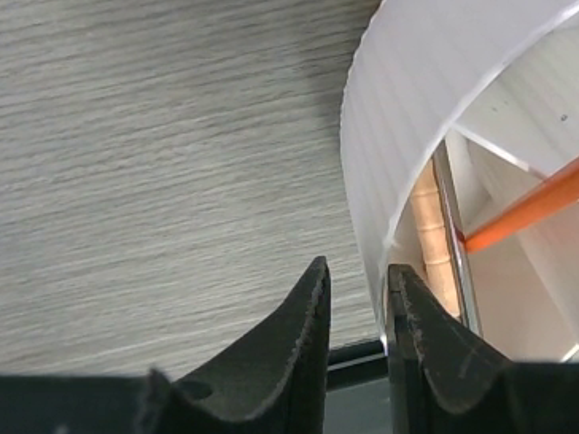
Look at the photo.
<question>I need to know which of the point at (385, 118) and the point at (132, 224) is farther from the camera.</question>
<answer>The point at (132, 224).</answer>
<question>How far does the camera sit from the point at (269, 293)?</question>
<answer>265mm.</answer>
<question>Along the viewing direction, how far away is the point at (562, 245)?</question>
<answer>139mm.</answer>
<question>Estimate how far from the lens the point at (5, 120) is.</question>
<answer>210mm.</answer>
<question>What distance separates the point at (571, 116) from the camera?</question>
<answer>139mm.</answer>
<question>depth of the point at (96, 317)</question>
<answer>265mm.</answer>
